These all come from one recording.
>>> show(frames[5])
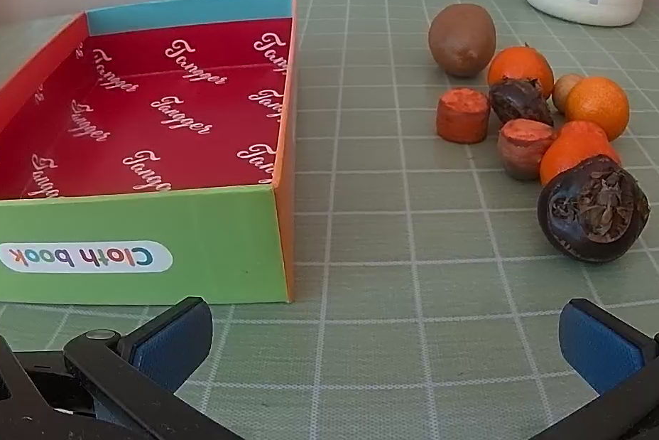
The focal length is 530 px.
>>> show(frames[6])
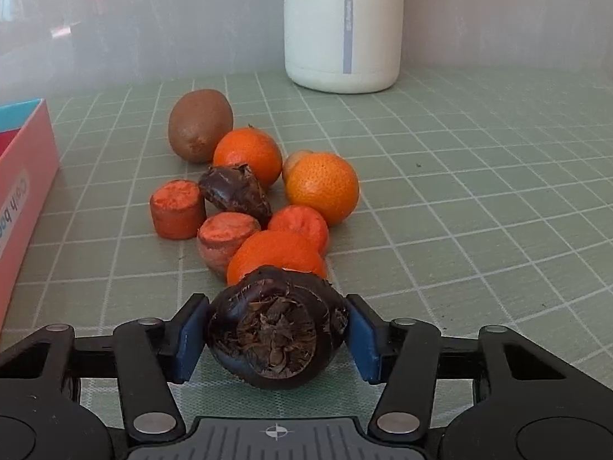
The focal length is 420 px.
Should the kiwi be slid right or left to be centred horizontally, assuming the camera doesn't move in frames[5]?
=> left
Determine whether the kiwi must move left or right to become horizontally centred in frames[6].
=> right
